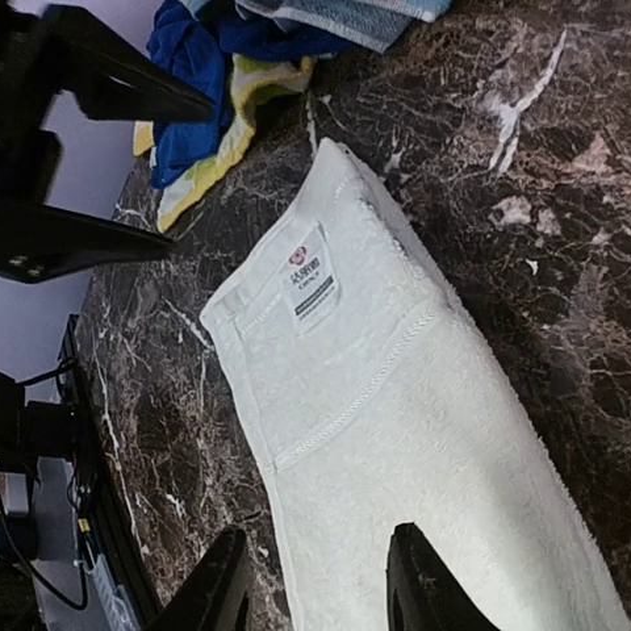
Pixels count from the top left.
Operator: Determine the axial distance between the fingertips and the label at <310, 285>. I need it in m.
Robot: 0.117
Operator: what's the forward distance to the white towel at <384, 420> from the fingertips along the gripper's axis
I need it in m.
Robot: 0.056
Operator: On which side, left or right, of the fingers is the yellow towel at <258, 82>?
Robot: left
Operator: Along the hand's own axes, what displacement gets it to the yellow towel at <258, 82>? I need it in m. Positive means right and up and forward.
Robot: (-0.036, 0.108, 0.213)
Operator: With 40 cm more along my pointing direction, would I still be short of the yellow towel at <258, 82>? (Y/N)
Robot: N.
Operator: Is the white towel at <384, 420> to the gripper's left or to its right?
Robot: right
